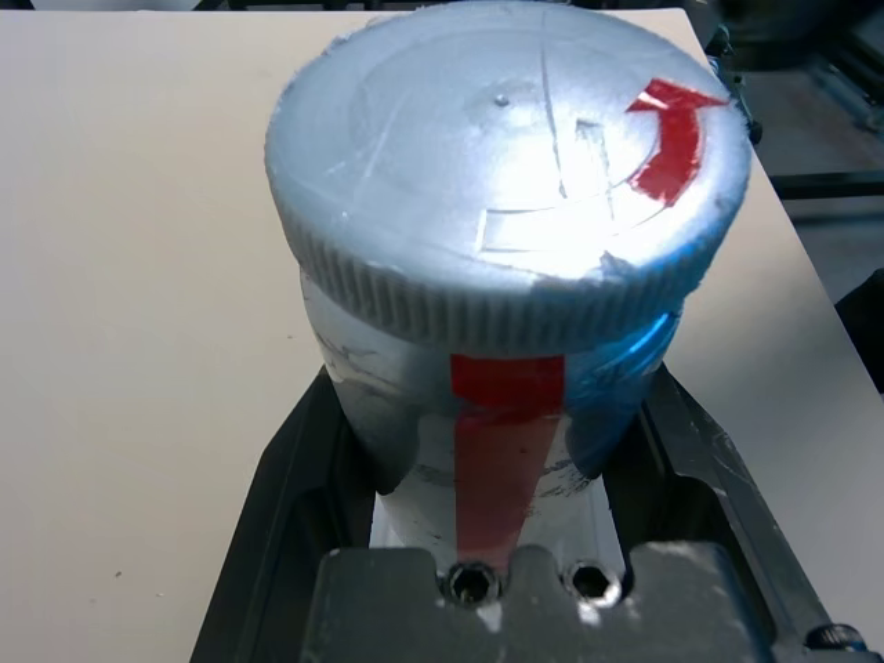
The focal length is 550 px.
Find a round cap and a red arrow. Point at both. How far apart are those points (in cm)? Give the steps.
Round cap: at (507, 178), depth ≈ 5.8 cm
Red arrow: at (665, 178), depth ≈ 5.8 cm
Gap in the image plane ≈ 1.7 cm
Depth gap = 5.8 − 5.8 = 0.0 cm
Straight-line distance = √(gap in the image plane² + depth gap²) = √(1.7² + 0.0²) = 1.7 cm
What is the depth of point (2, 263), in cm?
29.3
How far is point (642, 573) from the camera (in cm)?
6.0
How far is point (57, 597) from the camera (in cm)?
19.0
